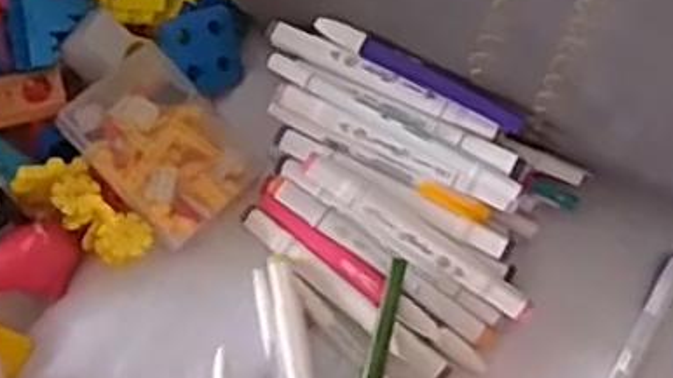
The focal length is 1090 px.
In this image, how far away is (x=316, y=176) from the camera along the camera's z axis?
0.64 meters

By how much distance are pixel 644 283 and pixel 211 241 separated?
0.822ft

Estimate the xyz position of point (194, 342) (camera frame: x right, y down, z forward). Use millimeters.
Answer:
(-82, 89, 632)

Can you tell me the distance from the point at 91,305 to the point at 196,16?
0.20 meters

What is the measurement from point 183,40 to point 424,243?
0.20 metres

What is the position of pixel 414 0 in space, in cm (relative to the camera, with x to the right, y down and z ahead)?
(4.3, -10.7, 62.5)

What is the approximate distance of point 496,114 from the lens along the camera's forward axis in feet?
2.07

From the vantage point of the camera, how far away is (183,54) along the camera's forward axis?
2.259ft

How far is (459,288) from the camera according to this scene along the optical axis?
0.64 m

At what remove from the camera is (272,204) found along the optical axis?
0.66 meters

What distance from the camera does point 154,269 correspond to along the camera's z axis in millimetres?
639

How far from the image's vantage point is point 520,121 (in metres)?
0.63

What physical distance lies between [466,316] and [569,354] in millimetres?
62

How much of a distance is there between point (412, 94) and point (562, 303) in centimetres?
14.8

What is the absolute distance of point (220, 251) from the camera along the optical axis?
64.6cm

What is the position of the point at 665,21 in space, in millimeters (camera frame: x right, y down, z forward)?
(166, -86, 578)

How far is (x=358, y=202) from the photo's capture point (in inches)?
24.75

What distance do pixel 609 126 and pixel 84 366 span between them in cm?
31.9
